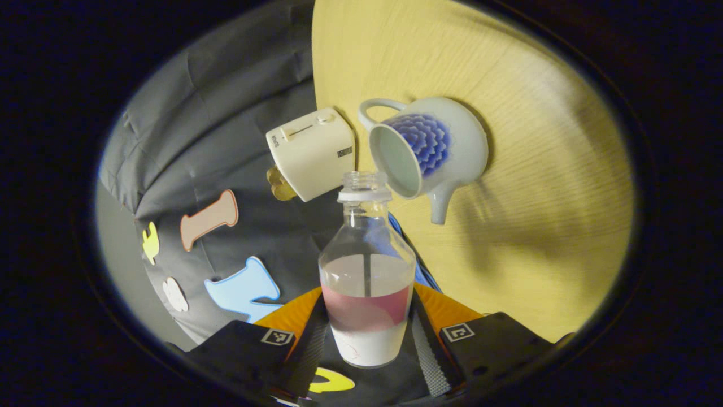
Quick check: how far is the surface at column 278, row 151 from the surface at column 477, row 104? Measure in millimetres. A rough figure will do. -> 308 mm
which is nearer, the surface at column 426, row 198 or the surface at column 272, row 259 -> The surface at column 426, row 198
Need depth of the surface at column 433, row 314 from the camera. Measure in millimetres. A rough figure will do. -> 82 mm
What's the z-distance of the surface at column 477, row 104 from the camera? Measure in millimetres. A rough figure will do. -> 95 mm
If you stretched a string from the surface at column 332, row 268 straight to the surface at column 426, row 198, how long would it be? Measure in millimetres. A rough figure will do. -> 192 mm
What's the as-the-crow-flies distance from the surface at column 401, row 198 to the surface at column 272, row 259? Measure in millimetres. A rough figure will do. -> 420 mm
